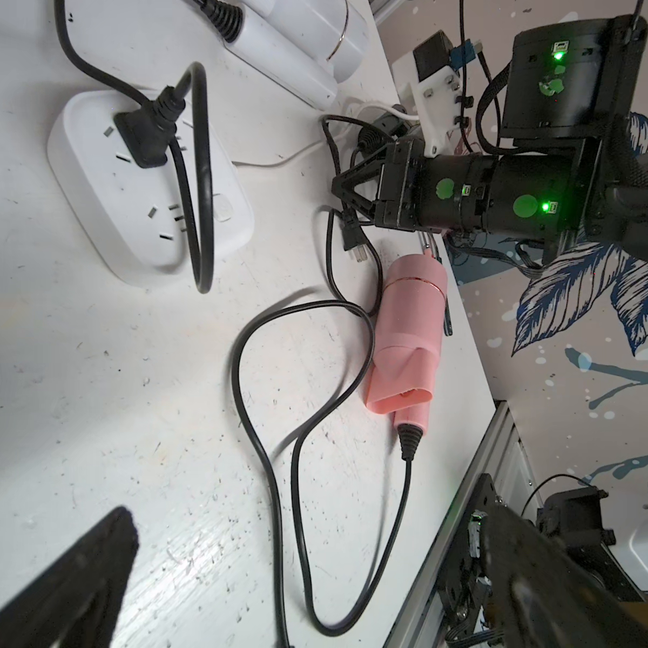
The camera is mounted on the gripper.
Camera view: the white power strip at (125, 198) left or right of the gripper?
Left.
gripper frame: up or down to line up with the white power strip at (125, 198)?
Up.
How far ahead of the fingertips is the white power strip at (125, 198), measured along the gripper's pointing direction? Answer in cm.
About 12.7 cm.
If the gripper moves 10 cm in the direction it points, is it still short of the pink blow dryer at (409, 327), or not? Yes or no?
Yes.
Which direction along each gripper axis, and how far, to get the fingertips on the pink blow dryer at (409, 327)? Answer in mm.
Right 93 mm, down 72 mm, forward 233 mm.
